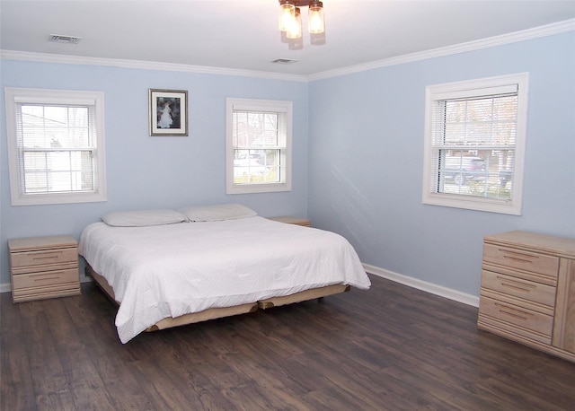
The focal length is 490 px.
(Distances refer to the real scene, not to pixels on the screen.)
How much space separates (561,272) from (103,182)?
430cm

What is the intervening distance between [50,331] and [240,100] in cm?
333

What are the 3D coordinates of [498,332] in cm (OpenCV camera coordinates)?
(160, 97, 371)

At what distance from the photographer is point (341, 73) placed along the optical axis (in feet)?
18.8

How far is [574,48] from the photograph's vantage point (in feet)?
11.8

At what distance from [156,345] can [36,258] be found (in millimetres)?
1748

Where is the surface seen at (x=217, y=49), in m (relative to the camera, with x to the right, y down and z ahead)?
(-0.66, -1.48, 4.65)

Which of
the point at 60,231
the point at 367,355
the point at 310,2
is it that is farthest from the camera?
the point at 60,231

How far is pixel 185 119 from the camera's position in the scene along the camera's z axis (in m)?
5.59

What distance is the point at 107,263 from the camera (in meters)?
3.94

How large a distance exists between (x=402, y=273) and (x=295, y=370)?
235cm

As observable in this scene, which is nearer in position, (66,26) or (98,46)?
(66,26)

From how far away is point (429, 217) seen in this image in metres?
4.80

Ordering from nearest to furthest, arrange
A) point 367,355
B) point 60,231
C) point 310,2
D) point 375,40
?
point 310,2
point 367,355
point 375,40
point 60,231

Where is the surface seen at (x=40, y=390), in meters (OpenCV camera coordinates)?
(-1.44, 1.08, 2.84)

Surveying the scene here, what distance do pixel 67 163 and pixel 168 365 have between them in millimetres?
2842

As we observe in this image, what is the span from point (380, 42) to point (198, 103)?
7.60 ft

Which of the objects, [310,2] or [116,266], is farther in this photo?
[116,266]

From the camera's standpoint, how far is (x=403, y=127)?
16.5ft

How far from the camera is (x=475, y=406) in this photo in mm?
2691

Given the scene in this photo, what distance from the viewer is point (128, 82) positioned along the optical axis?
5.23 m

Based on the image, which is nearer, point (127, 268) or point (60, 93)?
point (127, 268)

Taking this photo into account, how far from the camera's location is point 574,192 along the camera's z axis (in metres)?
3.66
